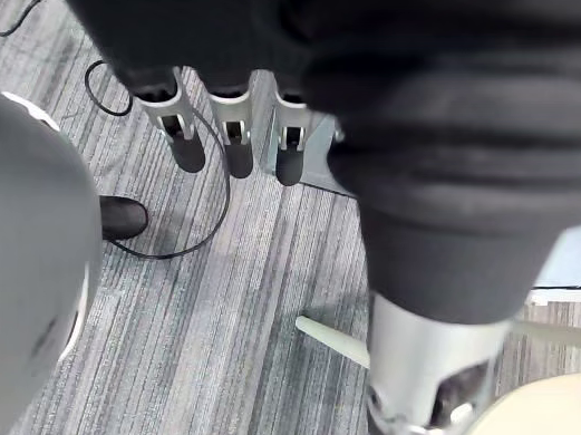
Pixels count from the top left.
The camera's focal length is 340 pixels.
Comparing how far point [406, 231] and point [112, 354] are from the camera, the farther is point [112, 354].
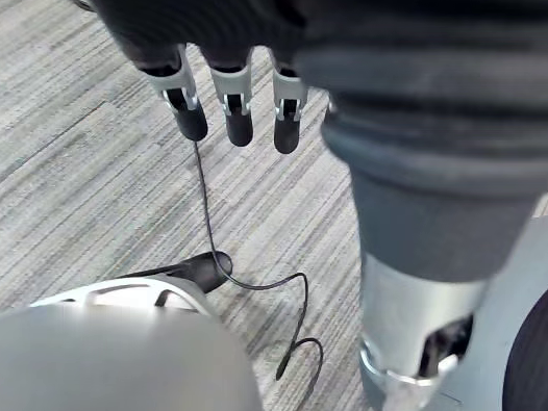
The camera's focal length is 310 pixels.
Comparing how far point [228, 66] and point [293, 368] are from the camera, the farther is point [293, 368].
